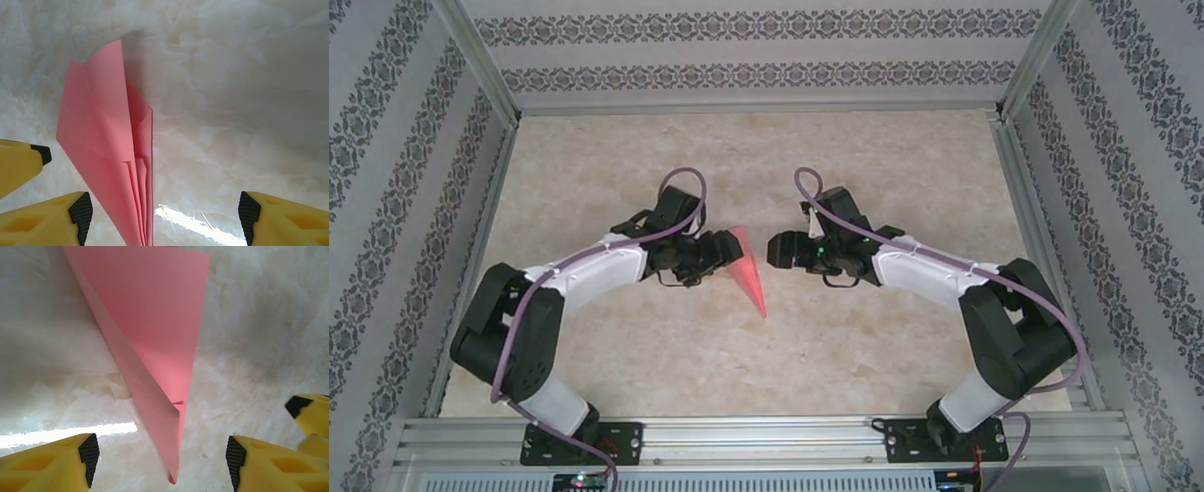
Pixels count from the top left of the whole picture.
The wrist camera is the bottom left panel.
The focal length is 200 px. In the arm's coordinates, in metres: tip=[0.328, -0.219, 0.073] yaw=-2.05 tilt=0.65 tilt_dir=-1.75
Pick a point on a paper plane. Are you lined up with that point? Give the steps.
Paper plane: at (159, 348)
Going straight down, the gripper lands at: (111, 400)
Error right in the picture ~ 0.039 m
Error up in the picture ~ 0.033 m
Picture right, in the arm's axes = (cos(yaw), sin(yaw)) = (cos(-2.05), sin(-2.05)) = (-0.461, -0.887)
Picture up, in the arm's axes = (-sin(yaw), cos(yaw)) = (0.887, -0.461)
Move = error right * picture right + error up * picture up = 0.039 * (-0.461, -0.887) + 0.033 * (0.887, -0.461) = (0.011, -0.050) m
New position = tip + move = (0.328, -0.219) + (0.011, -0.050) = (0.339, -0.269) m
Length of the move = sqrt(0.011**2 + (-0.050)**2) = 0.051 m
Lined up (within 0.02 m)? 0.051 >= 0.02, so no
